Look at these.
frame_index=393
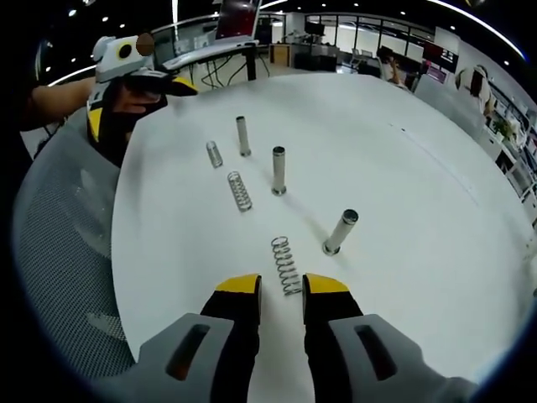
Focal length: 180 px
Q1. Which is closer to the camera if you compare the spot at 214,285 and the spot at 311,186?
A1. spot at 214,285

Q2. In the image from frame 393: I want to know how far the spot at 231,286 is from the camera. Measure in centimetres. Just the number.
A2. 9

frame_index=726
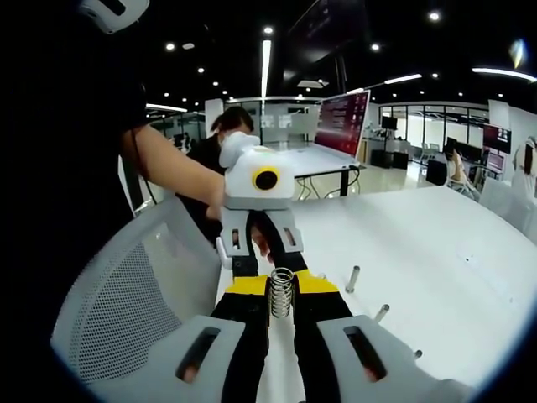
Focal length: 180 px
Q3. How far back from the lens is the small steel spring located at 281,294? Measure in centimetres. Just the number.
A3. 11

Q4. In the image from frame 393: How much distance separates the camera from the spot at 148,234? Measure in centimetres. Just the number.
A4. 17

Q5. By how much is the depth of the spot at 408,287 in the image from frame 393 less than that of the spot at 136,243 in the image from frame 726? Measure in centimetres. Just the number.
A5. 7

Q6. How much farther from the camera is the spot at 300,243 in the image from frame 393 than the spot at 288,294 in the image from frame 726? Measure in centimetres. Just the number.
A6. 5

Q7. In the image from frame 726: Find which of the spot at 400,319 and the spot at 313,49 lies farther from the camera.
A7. spot at 313,49

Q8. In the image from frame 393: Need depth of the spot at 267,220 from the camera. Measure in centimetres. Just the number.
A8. 18

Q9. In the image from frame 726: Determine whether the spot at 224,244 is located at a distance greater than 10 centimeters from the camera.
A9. yep

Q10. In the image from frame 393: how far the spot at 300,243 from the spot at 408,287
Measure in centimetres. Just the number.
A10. 12

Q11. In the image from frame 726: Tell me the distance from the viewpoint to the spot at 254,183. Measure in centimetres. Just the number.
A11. 17

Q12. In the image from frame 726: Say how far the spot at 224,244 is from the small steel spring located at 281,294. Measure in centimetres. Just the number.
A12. 8

